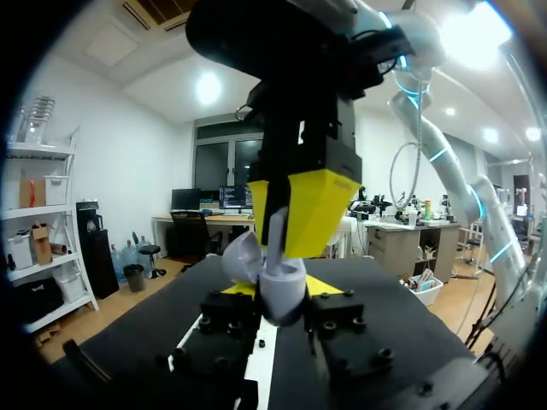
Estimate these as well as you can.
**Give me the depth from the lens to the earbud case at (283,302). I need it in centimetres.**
8.1 centimetres

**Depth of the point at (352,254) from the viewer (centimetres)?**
241.0 centimetres

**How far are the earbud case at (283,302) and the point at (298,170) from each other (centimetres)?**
6.3 centimetres

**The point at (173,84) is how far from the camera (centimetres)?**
161.8 centimetres

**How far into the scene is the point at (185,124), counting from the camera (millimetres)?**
2909 millimetres

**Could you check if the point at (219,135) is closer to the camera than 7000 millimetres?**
yes

